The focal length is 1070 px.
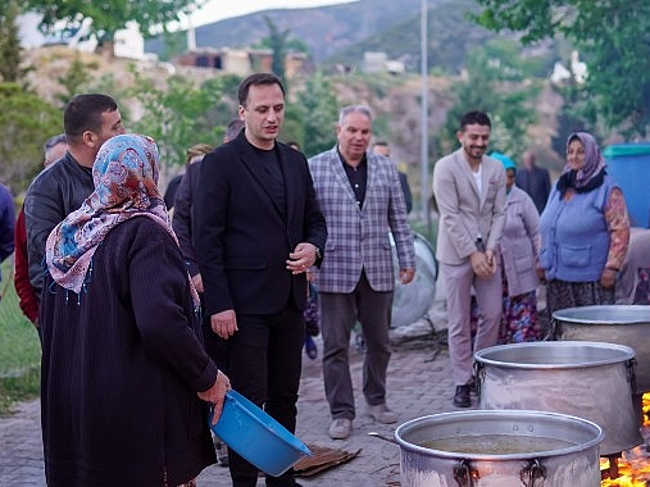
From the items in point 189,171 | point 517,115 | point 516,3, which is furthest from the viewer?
point 517,115

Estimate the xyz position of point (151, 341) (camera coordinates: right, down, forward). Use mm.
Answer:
(-588, 333, 3619)

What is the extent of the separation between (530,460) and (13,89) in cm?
2879

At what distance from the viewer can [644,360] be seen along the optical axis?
5783mm

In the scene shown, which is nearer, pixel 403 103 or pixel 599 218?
pixel 599 218

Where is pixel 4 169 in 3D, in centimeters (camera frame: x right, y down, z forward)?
(-832, -191, 2760)

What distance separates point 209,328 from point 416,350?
5.21 meters

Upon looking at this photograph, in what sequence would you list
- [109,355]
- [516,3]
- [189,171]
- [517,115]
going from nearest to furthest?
[109,355], [189,171], [516,3], [517,115]

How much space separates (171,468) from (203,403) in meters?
0.28

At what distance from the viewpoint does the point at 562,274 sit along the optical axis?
8.04 m

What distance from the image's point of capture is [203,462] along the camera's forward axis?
3941 millimetres

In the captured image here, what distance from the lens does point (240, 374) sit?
5526 millimetres

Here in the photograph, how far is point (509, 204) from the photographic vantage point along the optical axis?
28.1 ft

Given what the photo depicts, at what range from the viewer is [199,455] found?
3.92 m

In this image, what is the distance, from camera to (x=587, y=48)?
15.3m

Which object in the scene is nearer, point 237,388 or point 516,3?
point 237,388

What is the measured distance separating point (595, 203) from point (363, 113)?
6.35ft

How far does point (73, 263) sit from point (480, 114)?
15.2 ft

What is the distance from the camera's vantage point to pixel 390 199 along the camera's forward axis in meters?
7.37

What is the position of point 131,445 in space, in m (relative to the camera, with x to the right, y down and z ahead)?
(-0.68, 0.70, 3.72)

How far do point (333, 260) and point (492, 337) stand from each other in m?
1.59

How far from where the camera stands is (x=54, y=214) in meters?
5.06

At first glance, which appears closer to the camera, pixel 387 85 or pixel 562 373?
pixel 562 373
